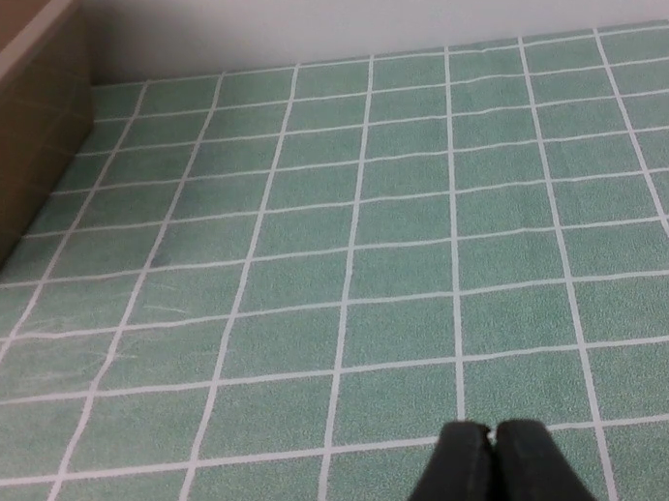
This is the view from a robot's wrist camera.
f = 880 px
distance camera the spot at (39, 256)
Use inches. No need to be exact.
18in
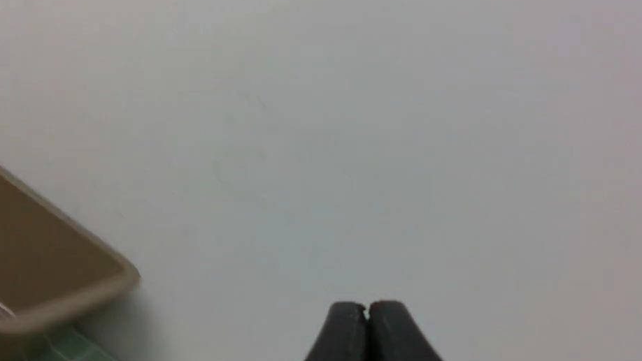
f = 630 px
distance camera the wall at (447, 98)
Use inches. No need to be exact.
21in
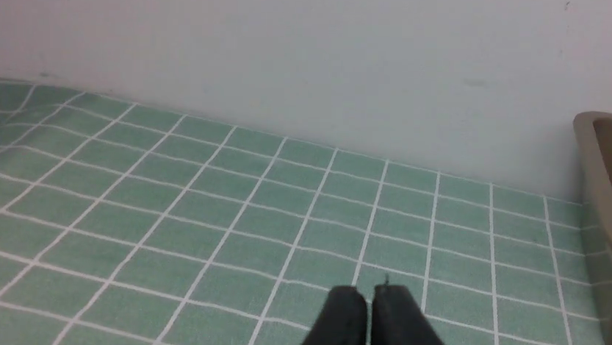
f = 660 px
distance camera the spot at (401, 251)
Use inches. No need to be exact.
19in
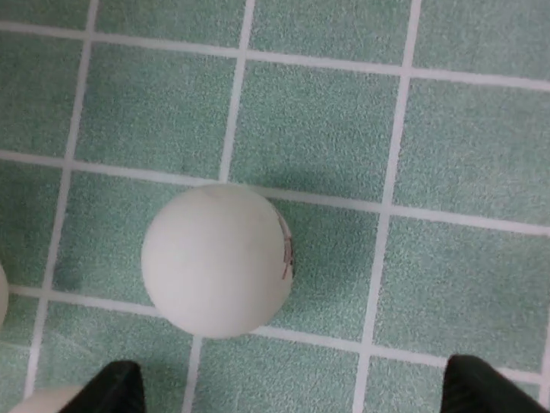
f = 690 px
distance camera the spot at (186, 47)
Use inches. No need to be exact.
8in
